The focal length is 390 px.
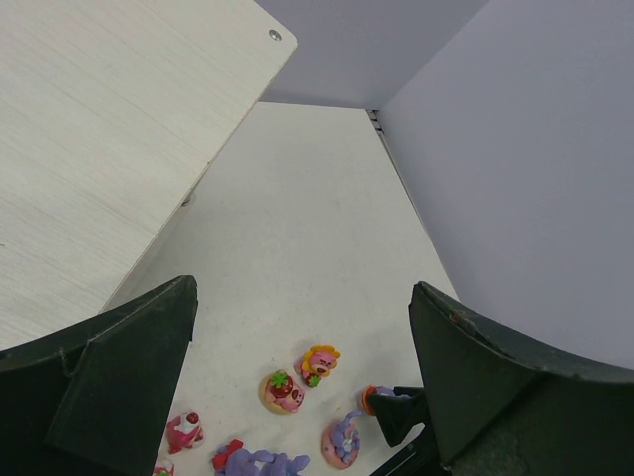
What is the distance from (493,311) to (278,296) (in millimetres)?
532

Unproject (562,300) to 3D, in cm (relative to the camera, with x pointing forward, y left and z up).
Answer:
(77.3, -48.9, -12.5)

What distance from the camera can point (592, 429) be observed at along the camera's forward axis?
0.053 meters

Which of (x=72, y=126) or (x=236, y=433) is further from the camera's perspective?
(x=236, y=433)

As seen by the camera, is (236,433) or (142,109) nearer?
(142,109)

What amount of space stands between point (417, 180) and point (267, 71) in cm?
75.7

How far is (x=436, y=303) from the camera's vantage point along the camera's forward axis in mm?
117

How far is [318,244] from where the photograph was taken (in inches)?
28.76

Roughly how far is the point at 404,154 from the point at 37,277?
95.6cm

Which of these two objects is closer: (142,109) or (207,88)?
(142,109)

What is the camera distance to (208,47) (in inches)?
11.03

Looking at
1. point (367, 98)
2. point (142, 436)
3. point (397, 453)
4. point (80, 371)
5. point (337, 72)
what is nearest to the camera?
point (80, 371)

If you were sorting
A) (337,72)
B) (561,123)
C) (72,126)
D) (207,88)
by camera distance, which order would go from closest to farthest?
(72,126)
(207,88)
(561,123)
(337,72)

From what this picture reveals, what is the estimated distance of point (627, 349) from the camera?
2.296ft

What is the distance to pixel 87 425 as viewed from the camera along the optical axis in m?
0.079

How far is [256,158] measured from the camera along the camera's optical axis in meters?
0.737

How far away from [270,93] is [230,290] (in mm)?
446

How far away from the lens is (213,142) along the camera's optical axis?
246mm

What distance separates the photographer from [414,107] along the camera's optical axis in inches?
38.87

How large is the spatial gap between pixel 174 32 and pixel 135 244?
0.536 ft

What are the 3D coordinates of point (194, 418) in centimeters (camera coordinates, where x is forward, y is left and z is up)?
(43.3, 13.7, -20.2)

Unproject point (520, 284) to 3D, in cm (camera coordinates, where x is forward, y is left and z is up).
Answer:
(83.3, -43.5, -10.0)

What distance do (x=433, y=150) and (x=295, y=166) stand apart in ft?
1.230
